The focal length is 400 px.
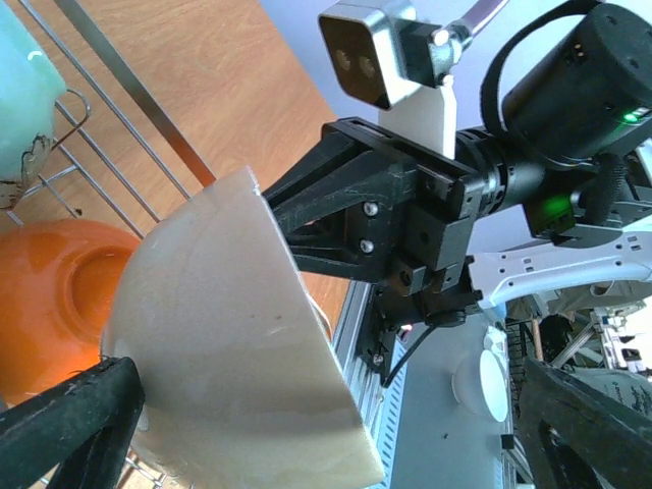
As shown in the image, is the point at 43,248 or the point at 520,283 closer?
the point at 43,248

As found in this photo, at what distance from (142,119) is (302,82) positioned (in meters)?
0.32

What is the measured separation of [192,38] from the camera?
454 millimetres

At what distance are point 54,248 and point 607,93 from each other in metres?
0.28

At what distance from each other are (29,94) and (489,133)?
0.777 feet

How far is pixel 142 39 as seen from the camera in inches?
15.59

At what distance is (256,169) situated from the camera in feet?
1.55

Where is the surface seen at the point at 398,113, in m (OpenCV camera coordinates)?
(0.039, -0.065, 0.203)

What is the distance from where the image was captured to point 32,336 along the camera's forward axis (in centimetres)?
19.5

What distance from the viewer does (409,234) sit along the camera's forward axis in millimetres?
198

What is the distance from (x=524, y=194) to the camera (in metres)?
0.24

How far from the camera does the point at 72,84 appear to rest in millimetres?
324

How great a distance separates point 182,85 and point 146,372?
0.40m

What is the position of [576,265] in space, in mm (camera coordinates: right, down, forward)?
(285, 27, 445)

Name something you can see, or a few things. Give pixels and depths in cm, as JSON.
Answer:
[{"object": "beige bowl", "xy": [233, 336], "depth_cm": 8.9}, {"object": "orange bowl", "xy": [51, 295], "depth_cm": 19.8}, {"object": "mint bowl", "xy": [21, 92], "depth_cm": 17.8}]

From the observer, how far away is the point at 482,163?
0.21m

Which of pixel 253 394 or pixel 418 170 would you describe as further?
pixel 418 170

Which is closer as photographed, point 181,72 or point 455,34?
point 455,34
